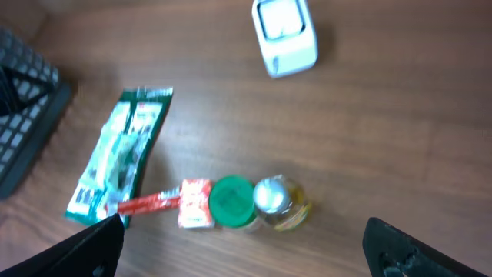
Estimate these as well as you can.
[request] Which way does the orange-red snack packet at pixel x=195, y=216 slide in the picture if it's pulled toward the bottle at pixel x=282, y=205, right or left?
[reply] right
[request] For an observer way out past the white barcode scanner and the bottle at pixel x=282, y=205, facing the camera, which would be the background object, the bottle at pixel x=282, y=205 or the white barcode scanner?
[reply] the bottle
[request] If a scanner moves across this frame right to left, which of the bottle at pixel x=282, y=205 or the orange-red snack packet at pixel x=195, y=216 gets scanned earlier?
[reply] the bottle
[request] If you swept your eyes up from the bottom edge of the picture, which of the white barcode scanner or the bottle at pixel x=282, y=205 would you come to first?
[reply] the bottle
[request] Picture a shutter sliding up over the image from the bottom. Which gets covered first: the white barcode scanner or the bottle at pixel x=282, y=205?
[reply] the bottle
